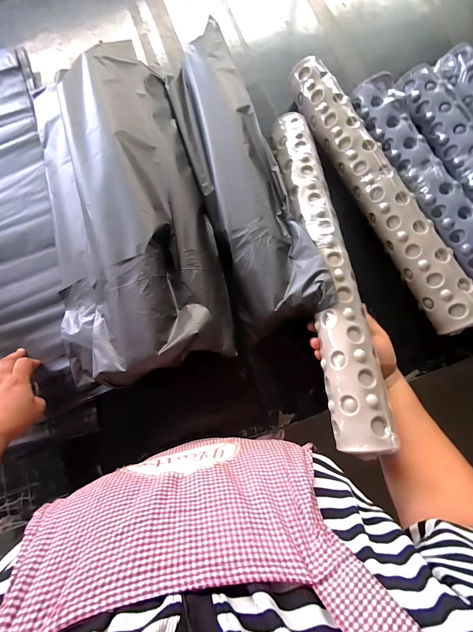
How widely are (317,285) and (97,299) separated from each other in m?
0.341

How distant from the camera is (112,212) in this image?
420 mm

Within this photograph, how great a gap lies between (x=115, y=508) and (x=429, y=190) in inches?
24.78

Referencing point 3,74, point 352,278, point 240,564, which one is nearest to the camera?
point 240,564

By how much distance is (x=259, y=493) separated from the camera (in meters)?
0.250

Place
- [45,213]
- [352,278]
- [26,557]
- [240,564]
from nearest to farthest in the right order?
[240,564] < [26,557] < [352,278] < [45,213]

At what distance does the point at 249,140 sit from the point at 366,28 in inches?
19.57

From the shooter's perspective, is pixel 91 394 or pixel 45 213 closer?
pixel 91 394

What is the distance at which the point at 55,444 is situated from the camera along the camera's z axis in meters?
0.488

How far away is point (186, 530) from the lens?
21.8cm

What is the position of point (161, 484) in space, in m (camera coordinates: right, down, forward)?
(-0.069, 0.155, 0.261)

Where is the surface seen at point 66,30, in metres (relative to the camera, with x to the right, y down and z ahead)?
(-0.416, -0.700, 0.689)

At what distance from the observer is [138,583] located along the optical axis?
7.29 inches

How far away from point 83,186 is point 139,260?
17.0cm

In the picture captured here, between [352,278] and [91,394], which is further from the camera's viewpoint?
[91,394]

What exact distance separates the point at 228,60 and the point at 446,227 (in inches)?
19.51

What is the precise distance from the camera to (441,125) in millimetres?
508

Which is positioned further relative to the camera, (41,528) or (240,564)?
(41,528)

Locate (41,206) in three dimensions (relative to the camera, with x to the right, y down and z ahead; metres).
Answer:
(-0.402, -0.226, 0.581)

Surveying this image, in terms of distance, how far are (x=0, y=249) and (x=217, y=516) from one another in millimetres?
633

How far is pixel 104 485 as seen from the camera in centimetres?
27.0

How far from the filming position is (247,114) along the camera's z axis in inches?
19.10

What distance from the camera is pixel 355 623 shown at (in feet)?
0.538
